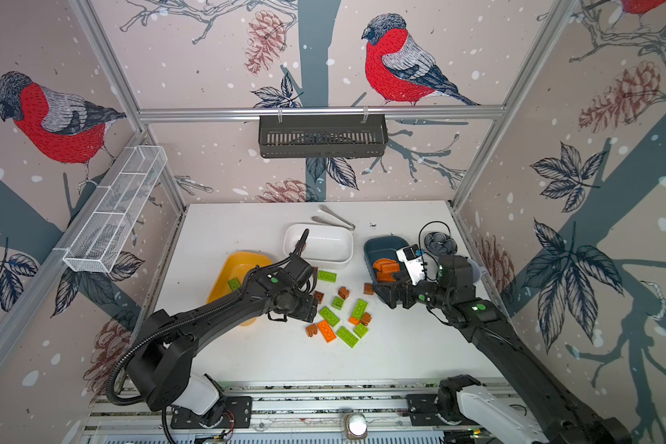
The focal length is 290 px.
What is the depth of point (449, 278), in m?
0.62
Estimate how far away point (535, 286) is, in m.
0.84
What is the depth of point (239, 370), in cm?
83.1
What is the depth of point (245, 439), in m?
0.71
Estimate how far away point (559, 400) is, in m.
0.43
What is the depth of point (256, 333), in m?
0.90
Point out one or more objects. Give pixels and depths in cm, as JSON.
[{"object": "metal tongs", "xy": [331, 217], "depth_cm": 121.2}, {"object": "green 2x3 lego on orange", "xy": [358, 310], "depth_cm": 91.7}, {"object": "round silver button", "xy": [356, 423], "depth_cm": 63.8}, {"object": "dark patterned ceramic bowl", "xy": [437, 241], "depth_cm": 107.2}, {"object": "brown 2x2 lego on side", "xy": [342, 292], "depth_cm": 94.9}, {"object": "black hanging wire basket", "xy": [321, 138], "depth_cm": 108.7}]
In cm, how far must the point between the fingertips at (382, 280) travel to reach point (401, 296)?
9.8
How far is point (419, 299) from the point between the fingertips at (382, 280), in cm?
12.2
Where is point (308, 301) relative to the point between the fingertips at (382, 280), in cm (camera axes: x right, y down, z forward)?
-20.3, 4.7, -4.2
